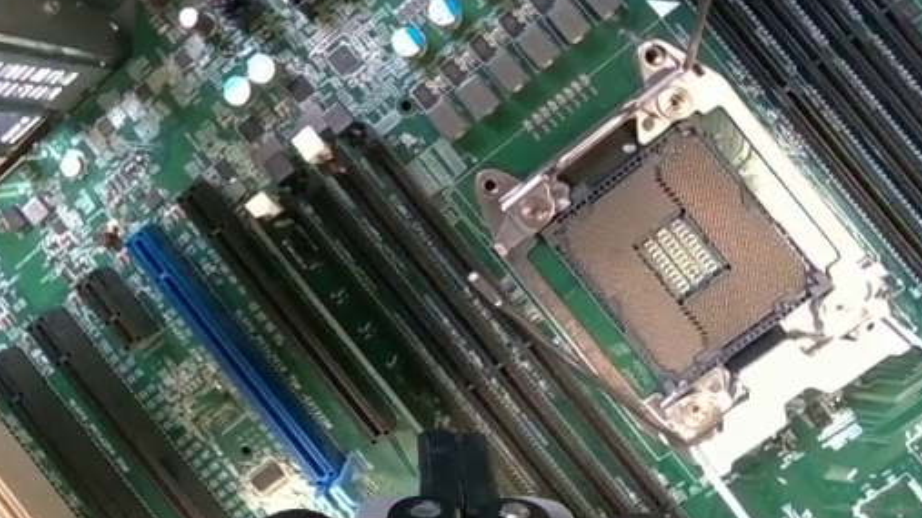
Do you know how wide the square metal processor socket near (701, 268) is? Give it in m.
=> 0.05 m
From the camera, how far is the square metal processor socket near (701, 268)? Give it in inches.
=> 8 in
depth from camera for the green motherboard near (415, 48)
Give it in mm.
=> 193 mm
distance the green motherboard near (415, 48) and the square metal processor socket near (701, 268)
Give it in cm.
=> 10 cm
